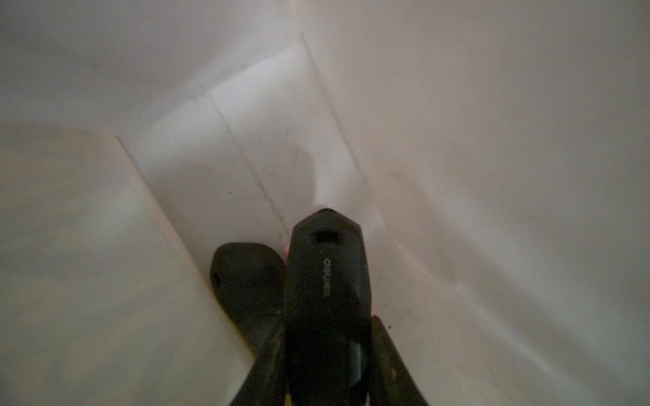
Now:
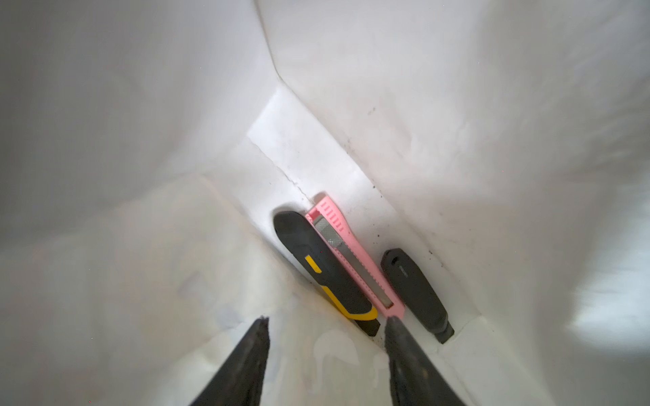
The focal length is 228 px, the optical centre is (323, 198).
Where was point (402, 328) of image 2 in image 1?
on the gripper
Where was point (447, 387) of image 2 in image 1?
on the gripper
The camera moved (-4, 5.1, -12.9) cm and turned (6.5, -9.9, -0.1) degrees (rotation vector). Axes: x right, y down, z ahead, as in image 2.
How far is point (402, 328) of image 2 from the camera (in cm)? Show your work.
Match in image 1: it moves with the camera, so can't triangulate
Estimated depth ≈ 8.4 cm
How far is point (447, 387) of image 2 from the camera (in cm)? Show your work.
Match in image 1: it moves with the camera, so can't triangulate
Estimated depth ≈ 6.2 cm
